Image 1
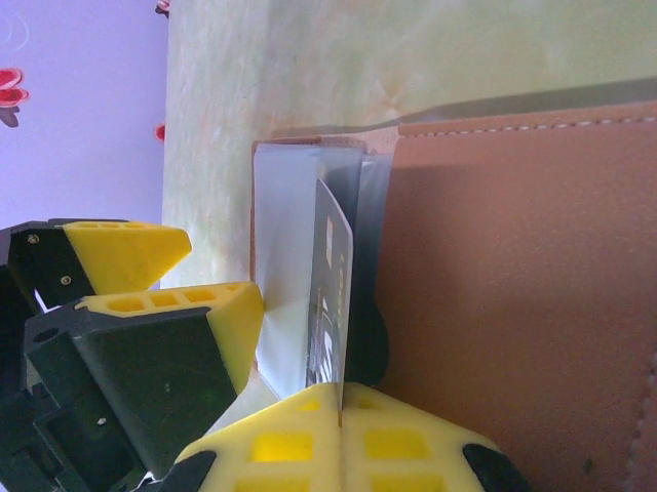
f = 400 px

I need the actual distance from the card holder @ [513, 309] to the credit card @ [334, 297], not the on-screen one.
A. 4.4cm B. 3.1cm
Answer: A
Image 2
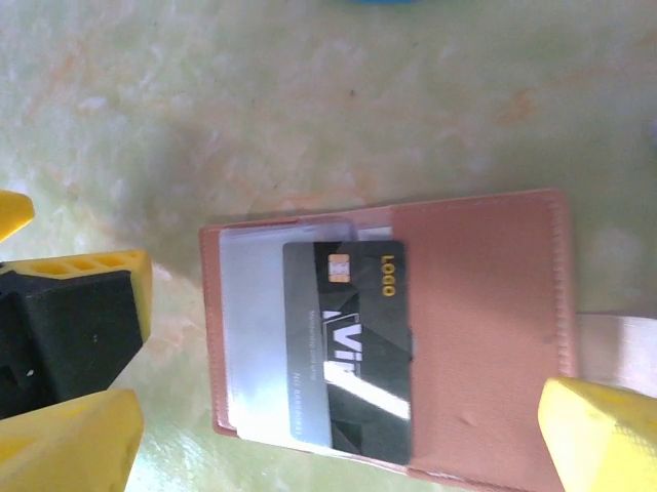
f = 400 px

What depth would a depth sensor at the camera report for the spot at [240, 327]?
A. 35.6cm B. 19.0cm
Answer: B
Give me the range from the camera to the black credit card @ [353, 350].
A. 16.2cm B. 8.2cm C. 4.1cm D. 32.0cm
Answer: A
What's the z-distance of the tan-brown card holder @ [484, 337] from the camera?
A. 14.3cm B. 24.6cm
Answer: A
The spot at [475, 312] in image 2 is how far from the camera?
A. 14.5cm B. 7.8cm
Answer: A
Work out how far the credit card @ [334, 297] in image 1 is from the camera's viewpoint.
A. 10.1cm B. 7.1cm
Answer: A
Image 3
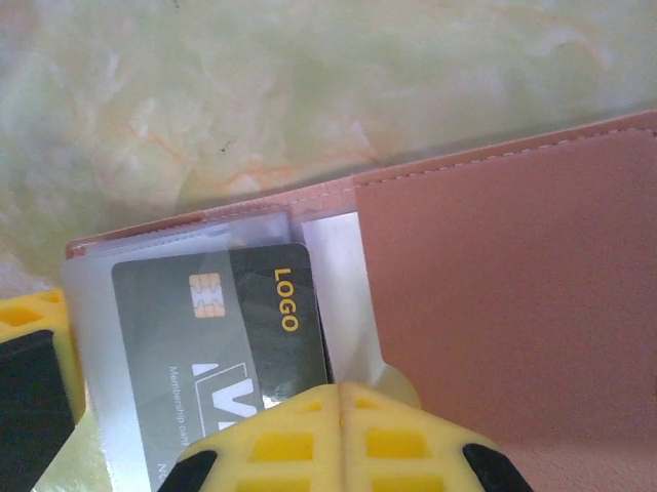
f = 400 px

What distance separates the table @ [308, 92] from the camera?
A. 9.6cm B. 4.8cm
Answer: A
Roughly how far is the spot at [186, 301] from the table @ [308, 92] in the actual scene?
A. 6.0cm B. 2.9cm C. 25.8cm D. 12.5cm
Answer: A
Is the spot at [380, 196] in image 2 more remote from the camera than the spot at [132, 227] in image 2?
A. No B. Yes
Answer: A
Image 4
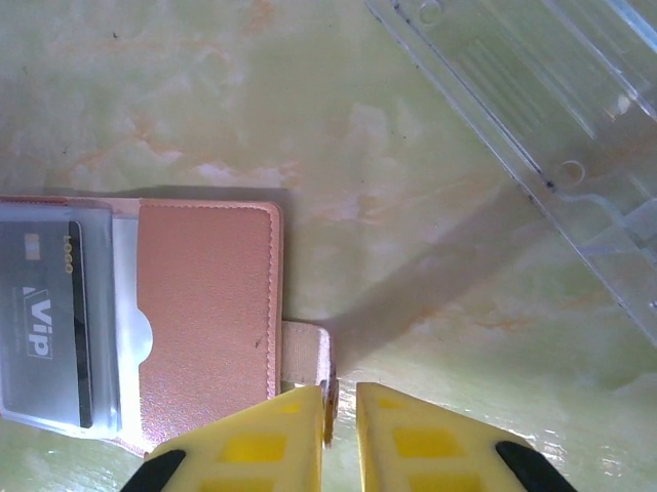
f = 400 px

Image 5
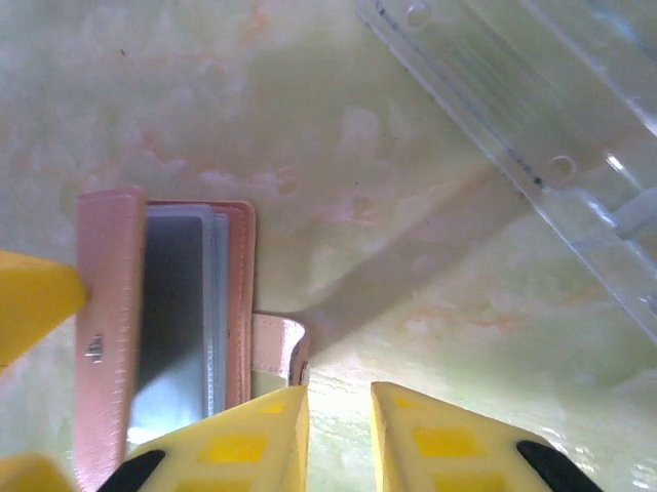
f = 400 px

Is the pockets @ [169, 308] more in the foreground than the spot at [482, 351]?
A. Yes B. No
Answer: B
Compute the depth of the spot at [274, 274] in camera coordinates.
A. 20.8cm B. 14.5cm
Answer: B
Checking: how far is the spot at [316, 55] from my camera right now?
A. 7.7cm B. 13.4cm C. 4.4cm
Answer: B
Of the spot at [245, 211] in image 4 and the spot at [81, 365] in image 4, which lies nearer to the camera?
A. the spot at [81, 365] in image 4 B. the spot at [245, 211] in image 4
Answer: B
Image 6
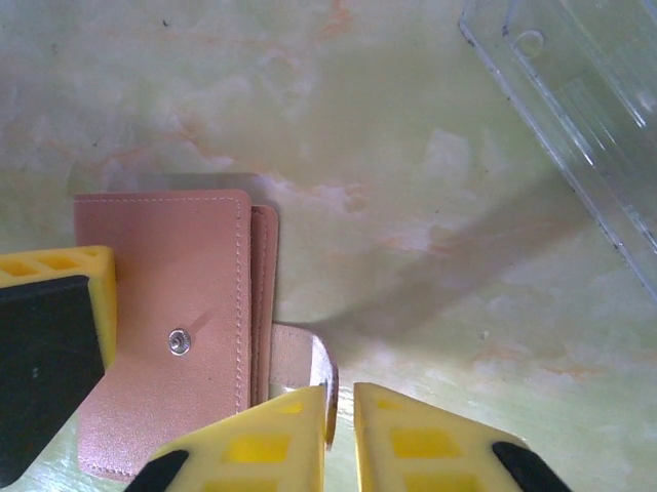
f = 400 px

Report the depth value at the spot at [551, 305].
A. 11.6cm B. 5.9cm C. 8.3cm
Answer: A
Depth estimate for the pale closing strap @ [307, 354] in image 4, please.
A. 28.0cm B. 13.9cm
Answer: B
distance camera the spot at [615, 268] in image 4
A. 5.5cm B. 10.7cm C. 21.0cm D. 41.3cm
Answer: B
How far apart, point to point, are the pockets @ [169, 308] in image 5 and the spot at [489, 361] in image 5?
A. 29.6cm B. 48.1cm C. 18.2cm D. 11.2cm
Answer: D
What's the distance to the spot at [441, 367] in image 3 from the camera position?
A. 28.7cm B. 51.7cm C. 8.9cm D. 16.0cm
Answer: C
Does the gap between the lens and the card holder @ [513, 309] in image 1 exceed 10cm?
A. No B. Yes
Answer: A
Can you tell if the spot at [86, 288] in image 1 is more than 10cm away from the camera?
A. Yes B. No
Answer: A
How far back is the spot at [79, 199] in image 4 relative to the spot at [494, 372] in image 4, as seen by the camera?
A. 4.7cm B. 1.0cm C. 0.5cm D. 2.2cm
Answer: A
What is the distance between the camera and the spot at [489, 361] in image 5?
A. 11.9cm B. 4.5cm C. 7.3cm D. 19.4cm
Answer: A
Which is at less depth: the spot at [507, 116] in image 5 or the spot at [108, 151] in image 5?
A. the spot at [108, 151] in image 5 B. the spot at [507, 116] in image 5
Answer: B
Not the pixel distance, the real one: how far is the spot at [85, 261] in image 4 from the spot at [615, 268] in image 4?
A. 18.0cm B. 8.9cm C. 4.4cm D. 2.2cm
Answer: A
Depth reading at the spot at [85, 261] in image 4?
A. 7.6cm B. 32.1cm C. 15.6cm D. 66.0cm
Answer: C
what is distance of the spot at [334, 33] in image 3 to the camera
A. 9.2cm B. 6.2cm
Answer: A
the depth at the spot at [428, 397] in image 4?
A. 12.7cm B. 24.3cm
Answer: A
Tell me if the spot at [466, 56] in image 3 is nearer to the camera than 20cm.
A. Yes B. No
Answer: A
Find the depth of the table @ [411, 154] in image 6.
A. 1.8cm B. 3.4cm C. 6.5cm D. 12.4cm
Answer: D
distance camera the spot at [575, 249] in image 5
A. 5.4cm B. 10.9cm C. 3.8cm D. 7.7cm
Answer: B
